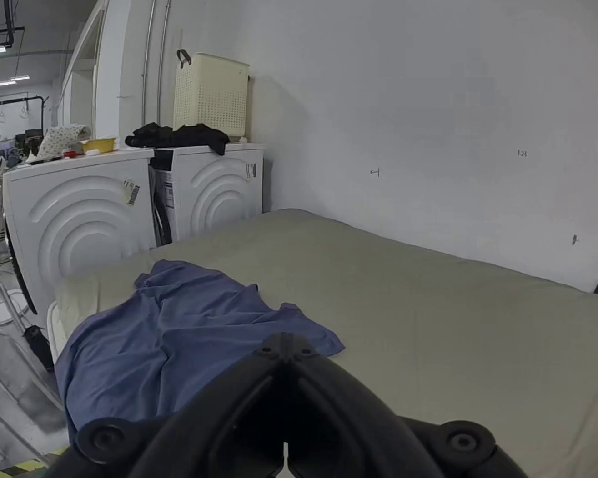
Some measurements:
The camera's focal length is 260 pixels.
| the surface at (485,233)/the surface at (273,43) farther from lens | The surface at (273,43) |
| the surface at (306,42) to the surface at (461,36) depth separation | 42.0 centimeters |
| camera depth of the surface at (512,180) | 79.8 centimeters |
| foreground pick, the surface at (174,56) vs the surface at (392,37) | The surface at (392,37) |
